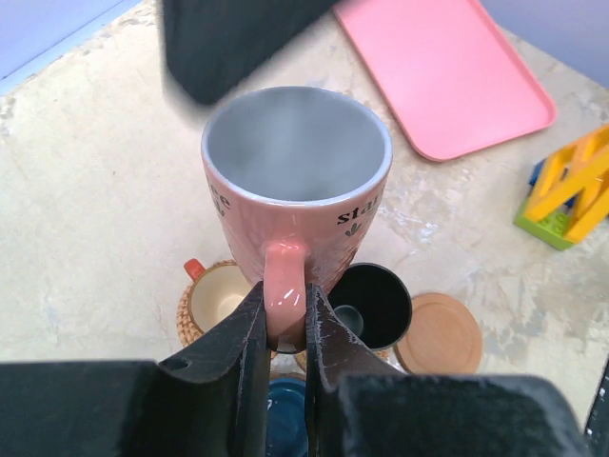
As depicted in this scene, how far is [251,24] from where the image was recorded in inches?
2.95

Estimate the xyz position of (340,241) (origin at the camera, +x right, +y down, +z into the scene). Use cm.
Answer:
(1.0, 0.3, 12.8)

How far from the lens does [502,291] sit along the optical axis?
39.4 cm

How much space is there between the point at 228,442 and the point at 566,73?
66.2 centimetres

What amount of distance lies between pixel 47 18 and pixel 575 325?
0.699 m

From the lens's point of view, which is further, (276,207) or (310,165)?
(310,165)

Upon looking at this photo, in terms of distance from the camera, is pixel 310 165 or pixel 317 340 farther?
pixel 310 165

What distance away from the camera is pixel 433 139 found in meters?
0.453

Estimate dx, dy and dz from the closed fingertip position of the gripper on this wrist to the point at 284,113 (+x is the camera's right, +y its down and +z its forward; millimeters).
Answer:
(-3, -74, 9)

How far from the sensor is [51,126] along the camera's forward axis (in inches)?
15.96

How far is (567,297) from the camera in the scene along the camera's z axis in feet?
1.317

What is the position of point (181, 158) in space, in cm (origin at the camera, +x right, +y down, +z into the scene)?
(-14.3, -8.1, 40.9)

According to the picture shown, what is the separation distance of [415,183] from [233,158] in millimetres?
321

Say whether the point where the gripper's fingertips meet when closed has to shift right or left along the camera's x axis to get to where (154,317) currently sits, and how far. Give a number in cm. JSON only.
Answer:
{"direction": "left", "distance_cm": 13.7}

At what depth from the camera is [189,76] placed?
81 millimetres

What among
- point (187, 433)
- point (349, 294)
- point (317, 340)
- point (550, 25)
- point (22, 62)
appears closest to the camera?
point (187, 433)

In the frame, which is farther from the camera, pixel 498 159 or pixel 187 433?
pixel 498 159

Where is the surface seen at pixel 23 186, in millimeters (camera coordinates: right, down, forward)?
(-295, -47, 376)

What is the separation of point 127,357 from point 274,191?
25.0 cm

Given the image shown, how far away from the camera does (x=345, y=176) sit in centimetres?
15.9

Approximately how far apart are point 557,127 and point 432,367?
37.1 centimetres

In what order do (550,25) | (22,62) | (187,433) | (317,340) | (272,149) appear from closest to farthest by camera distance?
1. (187,433)
2. (317,340)
3. (272,149)
4. (22,62)
5. (550,25)

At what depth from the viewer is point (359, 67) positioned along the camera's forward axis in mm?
489

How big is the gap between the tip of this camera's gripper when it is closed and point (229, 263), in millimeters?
172

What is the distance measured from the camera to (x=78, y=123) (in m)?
0.410

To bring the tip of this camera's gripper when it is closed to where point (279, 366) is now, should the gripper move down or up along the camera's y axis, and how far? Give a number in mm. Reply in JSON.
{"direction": "down", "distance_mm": 100}

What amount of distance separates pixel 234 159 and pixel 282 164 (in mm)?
25
